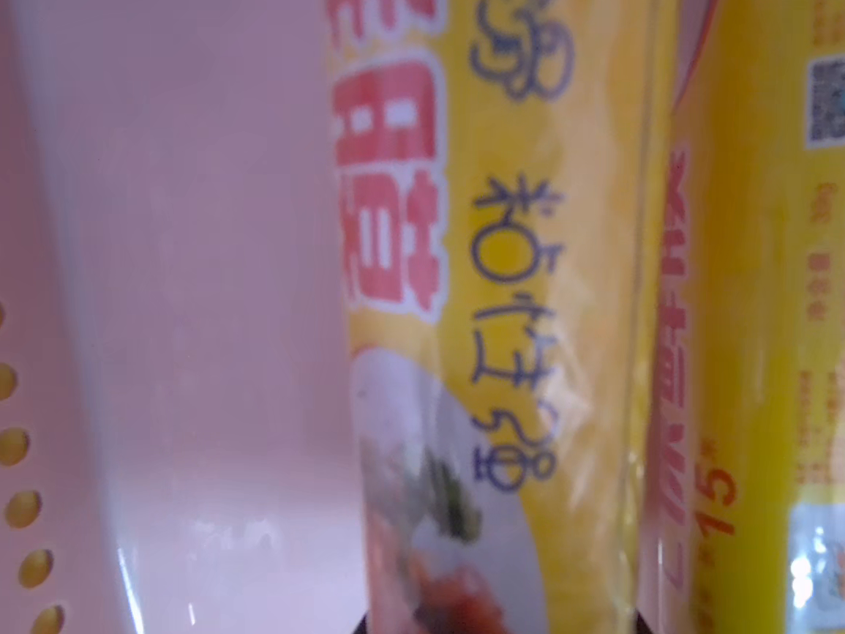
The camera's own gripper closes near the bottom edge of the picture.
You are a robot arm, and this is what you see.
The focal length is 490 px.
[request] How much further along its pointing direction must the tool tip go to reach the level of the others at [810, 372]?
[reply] 0.5 cm
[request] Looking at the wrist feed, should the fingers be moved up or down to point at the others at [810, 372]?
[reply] up
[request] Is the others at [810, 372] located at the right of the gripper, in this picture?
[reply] yes
